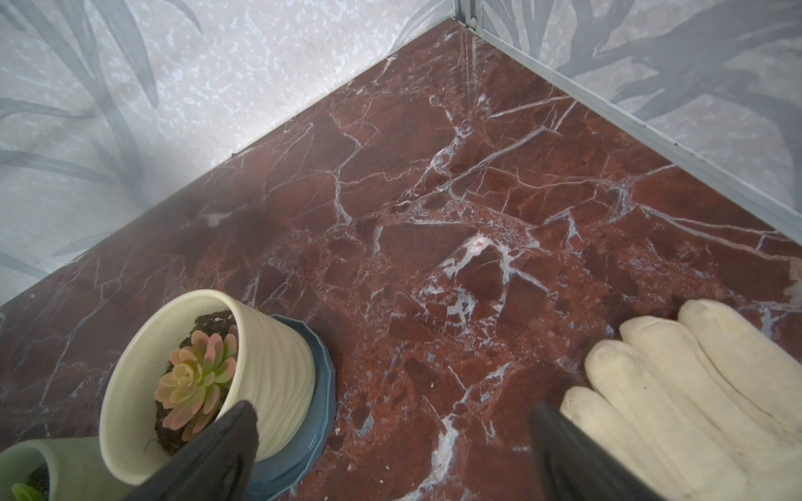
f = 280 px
Is the blue saucer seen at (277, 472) left or right of the gripper, and by how much in centimetres? Use a full sentence.
To be in line with the blue saucer, the fingertips should slide 9.1 centimeters to the left.
Out of the succulent seen at (190, 388) and the white pot seen at (274, 374), which is closer to the end effector? Use a full sentence.
Of the white pot seen at (274, 374) and the succulent seen at (190, 388), the fingertips are closer to the white pot.
How far is the blue saucer from the tool's pointing line, up or down, in the wrist camera image in centimetres? Use a full sentence.
On the wrist cam picture, the blue saucer is away from where the fingers aim, vertically, by 15.5 centimeters down.
